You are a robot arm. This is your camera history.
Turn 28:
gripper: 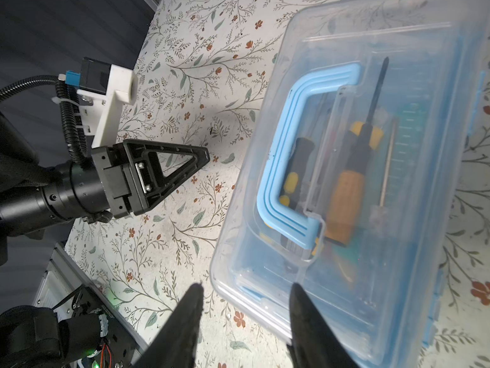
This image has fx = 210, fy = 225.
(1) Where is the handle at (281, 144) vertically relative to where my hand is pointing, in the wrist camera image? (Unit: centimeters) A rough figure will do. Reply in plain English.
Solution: To bring the jaws onto the handle at (281, 144) vertically in the wrist view, the gripper should travel 3 cm up.
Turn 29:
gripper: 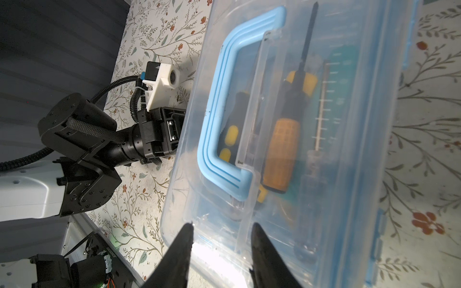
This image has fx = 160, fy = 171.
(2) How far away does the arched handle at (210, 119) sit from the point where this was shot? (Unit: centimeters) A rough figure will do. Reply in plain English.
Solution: Seen from the camera, the arched handle at (210, 119) lies at a depth of 13 cm.
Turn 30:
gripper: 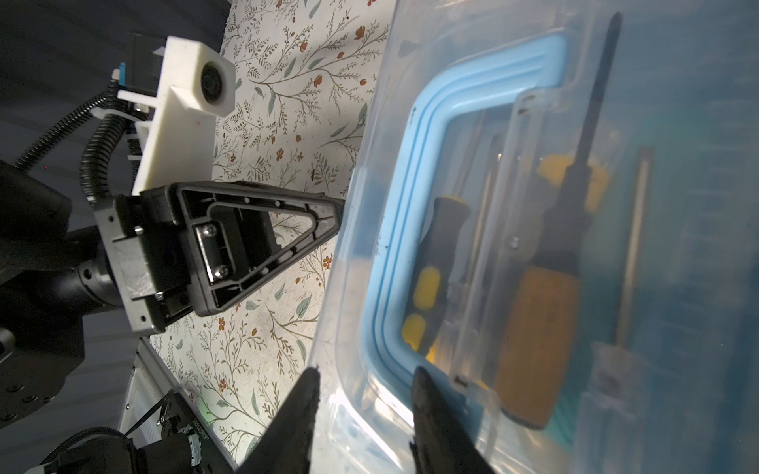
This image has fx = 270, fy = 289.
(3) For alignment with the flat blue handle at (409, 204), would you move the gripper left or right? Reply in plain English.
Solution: The flat blue handle at (409, 204) is positioned to the gripper's right.
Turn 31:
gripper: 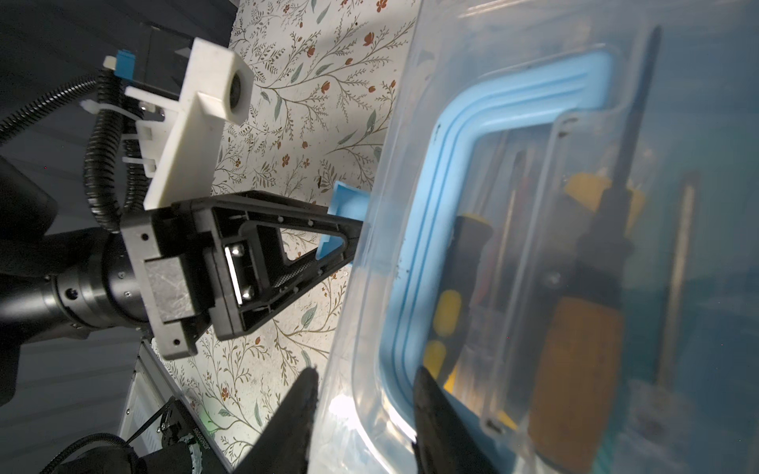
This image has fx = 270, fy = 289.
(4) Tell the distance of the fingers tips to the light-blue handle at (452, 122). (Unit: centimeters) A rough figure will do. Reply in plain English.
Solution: Distance from the claw tips to the light-blue handle at (452, 122) is estimated at 9 cm.
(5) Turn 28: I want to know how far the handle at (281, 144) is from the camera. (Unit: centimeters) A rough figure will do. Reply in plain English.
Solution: Relative to the camera, the handle at (281, 144) sits at a depth of 17 cm.
